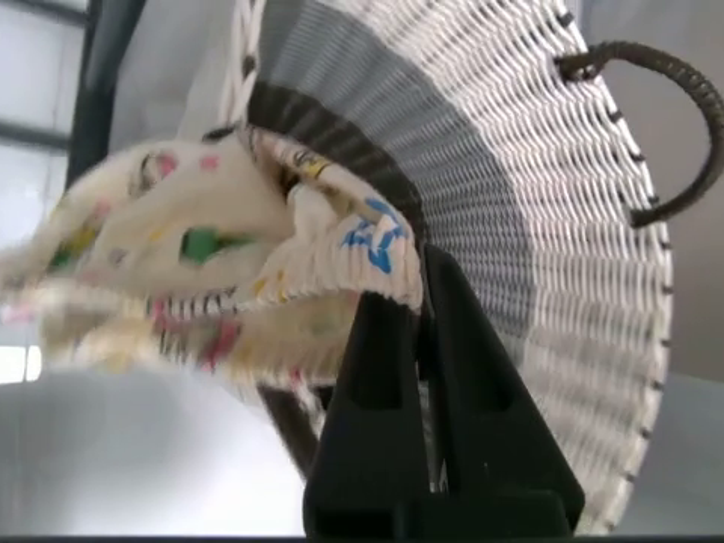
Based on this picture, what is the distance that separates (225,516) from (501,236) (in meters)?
0.531

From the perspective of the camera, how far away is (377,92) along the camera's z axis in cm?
46.5

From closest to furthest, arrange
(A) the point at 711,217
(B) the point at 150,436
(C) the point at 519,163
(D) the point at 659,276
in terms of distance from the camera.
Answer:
(D) the point at 659,276, (C) the point at 519,163, (B) the point at 150,436, (A) the point at 711,217

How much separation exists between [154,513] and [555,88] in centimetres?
66.1

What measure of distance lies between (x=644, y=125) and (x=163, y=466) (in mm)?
1010

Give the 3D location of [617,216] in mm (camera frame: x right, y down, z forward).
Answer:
(203, -44, 385)

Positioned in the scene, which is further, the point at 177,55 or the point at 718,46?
the point at 718,46

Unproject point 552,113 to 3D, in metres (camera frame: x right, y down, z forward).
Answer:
(0.143, -0.118, 0.364)

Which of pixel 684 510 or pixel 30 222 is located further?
pixel 684 510

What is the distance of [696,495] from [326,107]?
96.7 centimetres

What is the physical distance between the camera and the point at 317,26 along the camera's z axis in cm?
40.5

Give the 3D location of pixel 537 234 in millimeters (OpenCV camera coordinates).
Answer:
(168, -35, 465)

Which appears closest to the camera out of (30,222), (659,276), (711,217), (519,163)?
(659,276)

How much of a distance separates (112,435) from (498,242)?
508 mm

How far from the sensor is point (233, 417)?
2.196ft

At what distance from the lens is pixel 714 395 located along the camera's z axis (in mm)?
836

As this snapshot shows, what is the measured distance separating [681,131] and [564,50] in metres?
0.737

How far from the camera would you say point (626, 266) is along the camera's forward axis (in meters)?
0.394

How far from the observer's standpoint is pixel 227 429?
66.7 cm

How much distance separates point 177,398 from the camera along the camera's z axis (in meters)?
0.629

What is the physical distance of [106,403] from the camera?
58.7 centimetres

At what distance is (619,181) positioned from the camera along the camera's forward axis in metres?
0.364
